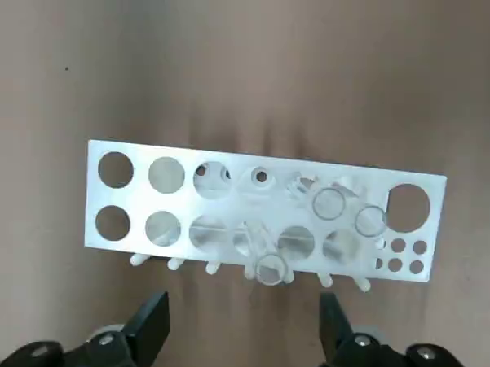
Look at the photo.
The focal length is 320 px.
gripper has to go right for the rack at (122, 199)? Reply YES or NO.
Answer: NO
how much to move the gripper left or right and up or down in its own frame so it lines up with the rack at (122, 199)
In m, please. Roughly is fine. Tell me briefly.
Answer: Move 0.08 meters to the left and 0.05 meters up.
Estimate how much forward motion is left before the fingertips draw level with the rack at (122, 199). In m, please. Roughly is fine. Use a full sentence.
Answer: For the fingertips to be even with the rack at (122, 199), the arm must advance 0.04 meters.
